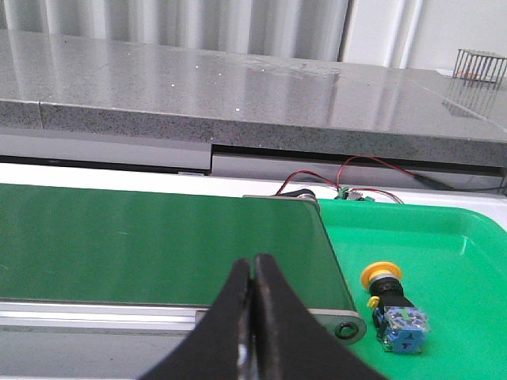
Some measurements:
If the photo were flipped horizontally, which side would the green tray near (460,237) be on, left or right? Answer: left
If I poke the green tray near (460,237) on its right side, will it slide toward the centre of the photo? Answer: yes
To blur out the button near (391,305) for privacy, which half of the image should I blur, left or right? Answer: right
